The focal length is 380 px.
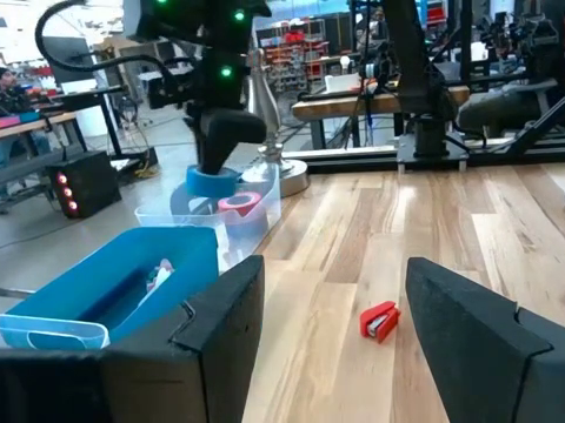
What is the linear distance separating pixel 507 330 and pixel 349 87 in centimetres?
213.2

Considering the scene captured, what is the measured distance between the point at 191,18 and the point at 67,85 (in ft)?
13.021

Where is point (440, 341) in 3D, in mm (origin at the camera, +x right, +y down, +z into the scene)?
(35, 29, 83)

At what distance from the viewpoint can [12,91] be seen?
11.511ft

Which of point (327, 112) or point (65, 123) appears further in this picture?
point (65, 123)

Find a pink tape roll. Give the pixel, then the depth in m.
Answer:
[238,206], 0.543 m

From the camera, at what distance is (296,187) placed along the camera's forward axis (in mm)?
716

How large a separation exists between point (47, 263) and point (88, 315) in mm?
2767

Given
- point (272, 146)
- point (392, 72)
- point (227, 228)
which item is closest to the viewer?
point (227, 228)

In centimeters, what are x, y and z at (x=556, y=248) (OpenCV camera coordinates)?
(31.3, 4.2, 41.5)

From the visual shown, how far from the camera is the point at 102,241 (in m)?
2.958

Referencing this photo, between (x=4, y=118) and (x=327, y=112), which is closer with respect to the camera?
(x=327, y=112)

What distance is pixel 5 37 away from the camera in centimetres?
380.7

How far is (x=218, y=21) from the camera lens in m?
0.401

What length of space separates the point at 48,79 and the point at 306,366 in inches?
167.29

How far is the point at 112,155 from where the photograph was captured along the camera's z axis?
471.8 cm

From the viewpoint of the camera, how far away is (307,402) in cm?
29.1

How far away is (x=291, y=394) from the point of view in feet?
0.985
